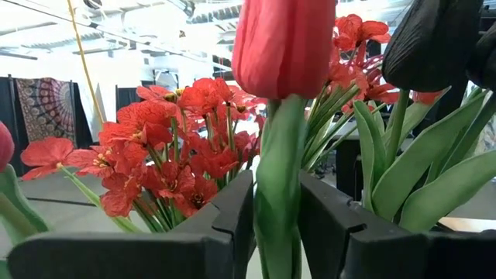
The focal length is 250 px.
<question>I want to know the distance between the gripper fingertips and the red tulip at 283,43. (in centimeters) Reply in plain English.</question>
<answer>I'd put it at 6.0 cm.</answer>
